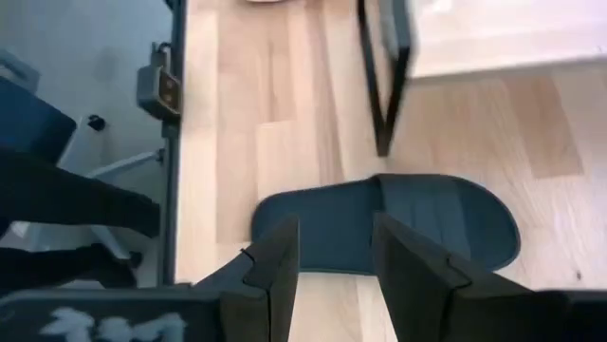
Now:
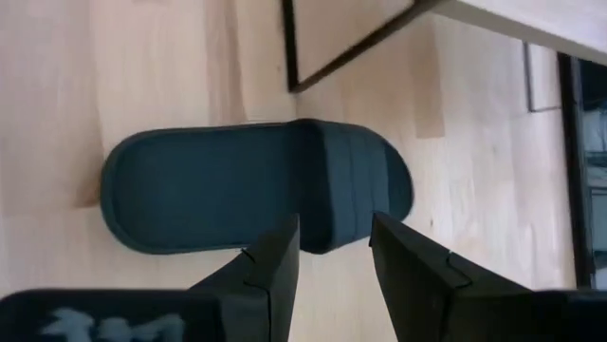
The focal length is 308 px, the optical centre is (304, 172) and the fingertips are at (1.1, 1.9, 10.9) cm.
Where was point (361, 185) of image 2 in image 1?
[423, 222]
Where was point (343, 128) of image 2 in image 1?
[407, 177]
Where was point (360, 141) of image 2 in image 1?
[425, 185]
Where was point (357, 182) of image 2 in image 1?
[417, 219]
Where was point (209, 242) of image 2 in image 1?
[310, 265]
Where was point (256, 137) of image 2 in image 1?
[345, 191]
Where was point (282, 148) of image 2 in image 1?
[363, 198]
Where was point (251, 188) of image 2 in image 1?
[341, 228]
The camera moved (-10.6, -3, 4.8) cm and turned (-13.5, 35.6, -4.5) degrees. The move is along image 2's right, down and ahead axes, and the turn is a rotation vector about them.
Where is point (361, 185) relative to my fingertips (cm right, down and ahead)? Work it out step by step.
Match in image 1: (423, 222)
Lens distortion: small
With the camera's turn undone = (423, 222) rotated by (13.5, -35.6, 4.5) degrees = (222, 147)
Disparity in x = 222 − 361 = -139 px
Pixels from centre = 222 − 304 = -82 px
Depth = (focal length × move right − pixels from centre × move ahead) / disparity = (308 × (-10.6) − (-82) × 4.8) / (-139) = (-3264.8 − (-393.6)) / (-139) = -2871.2 / (-139) = 20.7 cm
Right of the camera = (x − centre x) × depth / focal length = (361 − 304) × 20.7 / 308 = 3.8 cm
Down from the camera = (y − centre y) × depth / focal length = (185 − 172) × 20.7 / 308 = 0.9 cm
Offset = (right, down, depth) − fingertips = (3.8, 0.9, 20.7) − (1.1, 1.9, 10.9) = (2.7, -1.0, 9.8) cm
Between the fingers? no
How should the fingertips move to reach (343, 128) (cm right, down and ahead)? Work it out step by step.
Match in image 1: (407, 177)
Lens distortion: small
With the camera's turn undone = (407, 177) rotated by (13.5, -35.6, 4.5) degrees = (211, 102)
Disparity in x = 211 − 343 = -132 px
Pixels from centre = 211 − 304 = -93 px
Depth = (focal length × move right − pixels from centre × move ahead) / disparity = (308 × (-10.6) − (-93) × 4.8) / (-132) = (-3264.8 − (-446.4)) / (-132) = -2818.4 / (-132) = 21.4 cm
Right of the camera = (x − centre x) × depth / focal length = (343 − 304) × 21.4 / 308 = 2.7 cm
Down from the camera = (y − centre y) × depth / focal length = (128 − 172) × 21.4 / 308 = -3.1 cm
Offset = (right, down, depth) − fingertips = (2.7, -3.1, 21.4) − (1.1, 1.9, 10.9) = (1.6, -5.0, 10.5) cm
Between the fingers? no
